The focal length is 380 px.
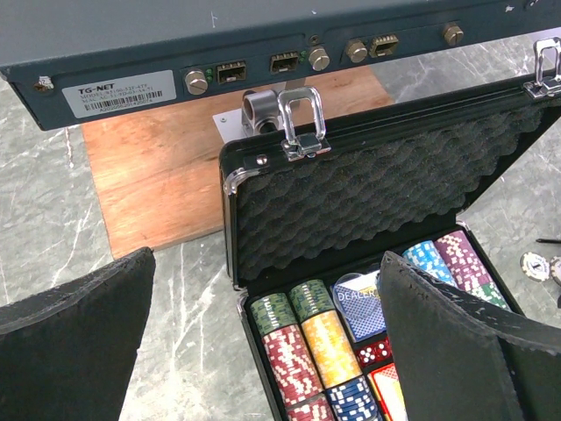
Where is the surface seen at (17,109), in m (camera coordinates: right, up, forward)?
(-0.361, 0.139, 0.517)

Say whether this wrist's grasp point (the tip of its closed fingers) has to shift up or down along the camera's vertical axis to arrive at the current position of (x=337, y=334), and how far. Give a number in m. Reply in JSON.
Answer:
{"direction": "down", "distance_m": 0.106}

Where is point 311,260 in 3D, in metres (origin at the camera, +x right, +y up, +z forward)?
(0.034, -0.054, 0.413)

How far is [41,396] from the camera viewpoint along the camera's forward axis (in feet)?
0.255

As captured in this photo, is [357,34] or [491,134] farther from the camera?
[491,134]

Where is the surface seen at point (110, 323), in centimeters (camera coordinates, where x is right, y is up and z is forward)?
(-4.9, -3.2, 10.8)

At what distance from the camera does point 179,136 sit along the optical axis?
0.514 metres

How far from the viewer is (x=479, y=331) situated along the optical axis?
7.5 centimetres

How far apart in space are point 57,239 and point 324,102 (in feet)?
1.317

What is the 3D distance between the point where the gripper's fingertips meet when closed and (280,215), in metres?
0.158

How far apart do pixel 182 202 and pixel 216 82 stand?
289 mm

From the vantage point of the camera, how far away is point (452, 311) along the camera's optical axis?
0.087m

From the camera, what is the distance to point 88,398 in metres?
0.097

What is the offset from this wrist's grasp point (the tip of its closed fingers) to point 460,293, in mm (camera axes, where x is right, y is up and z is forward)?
(54, -4, -48)

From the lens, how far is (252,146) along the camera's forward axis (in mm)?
232

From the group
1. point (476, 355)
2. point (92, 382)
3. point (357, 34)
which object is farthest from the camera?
point (357, 34)

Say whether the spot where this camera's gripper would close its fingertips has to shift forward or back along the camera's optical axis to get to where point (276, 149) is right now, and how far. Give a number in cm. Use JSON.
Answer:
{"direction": "forward", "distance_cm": 8.3}

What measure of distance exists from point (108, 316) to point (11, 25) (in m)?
0.135

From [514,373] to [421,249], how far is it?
0.390 meters

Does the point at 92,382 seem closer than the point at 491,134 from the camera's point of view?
Yes

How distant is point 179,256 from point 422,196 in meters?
0.282

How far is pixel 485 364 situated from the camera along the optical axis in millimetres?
72

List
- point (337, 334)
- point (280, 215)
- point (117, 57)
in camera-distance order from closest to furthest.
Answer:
point (117, 57)
point (280, 215)
point (337, 334)

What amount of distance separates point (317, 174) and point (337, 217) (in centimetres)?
8.8

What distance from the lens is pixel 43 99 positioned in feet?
0.554

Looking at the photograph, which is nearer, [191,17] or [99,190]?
[191,17]

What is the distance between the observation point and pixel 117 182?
0.473 metres
